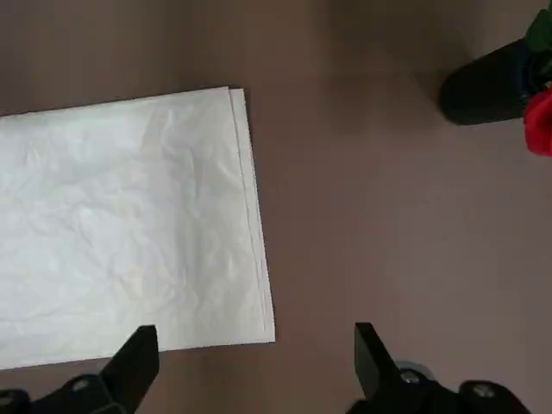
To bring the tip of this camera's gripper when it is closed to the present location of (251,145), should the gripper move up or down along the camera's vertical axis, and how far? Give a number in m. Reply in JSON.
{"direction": "up", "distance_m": 0.164}

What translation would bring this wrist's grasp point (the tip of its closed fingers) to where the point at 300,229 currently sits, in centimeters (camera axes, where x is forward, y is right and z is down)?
(44.3, 5.0, -1.6)

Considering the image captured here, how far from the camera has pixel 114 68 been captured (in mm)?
562

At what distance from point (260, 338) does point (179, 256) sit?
212 mm

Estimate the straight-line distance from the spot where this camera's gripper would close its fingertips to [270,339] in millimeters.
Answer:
499

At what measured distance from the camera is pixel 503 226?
593mm

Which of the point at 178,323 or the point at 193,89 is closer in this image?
the point at 193,89

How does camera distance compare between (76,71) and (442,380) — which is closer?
(76,71)

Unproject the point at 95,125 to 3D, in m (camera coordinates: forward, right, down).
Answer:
(0.573, -0.314, -0.143)

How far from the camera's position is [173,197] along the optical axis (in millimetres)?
594

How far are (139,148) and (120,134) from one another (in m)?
0.041

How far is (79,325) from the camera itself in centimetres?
62.4

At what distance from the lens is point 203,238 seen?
607mm

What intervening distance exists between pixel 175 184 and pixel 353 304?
390 mm

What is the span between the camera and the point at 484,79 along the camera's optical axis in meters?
0.442

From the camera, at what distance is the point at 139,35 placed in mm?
554

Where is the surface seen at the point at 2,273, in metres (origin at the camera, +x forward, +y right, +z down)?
(0.613, -0.509, 0.121)

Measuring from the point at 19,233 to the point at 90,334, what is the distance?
8.91 inches

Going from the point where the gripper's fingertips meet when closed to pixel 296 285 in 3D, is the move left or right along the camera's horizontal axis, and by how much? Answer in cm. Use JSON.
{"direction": "right", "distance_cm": 4.4}

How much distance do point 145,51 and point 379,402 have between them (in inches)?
24.40

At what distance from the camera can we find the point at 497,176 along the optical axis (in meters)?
0.581

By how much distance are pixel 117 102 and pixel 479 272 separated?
70.9 centimetres

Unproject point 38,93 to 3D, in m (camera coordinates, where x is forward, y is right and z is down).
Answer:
(0.570, -0.411, -0.198)

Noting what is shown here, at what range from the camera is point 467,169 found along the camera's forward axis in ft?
1.902

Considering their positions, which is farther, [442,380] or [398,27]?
[442,380]
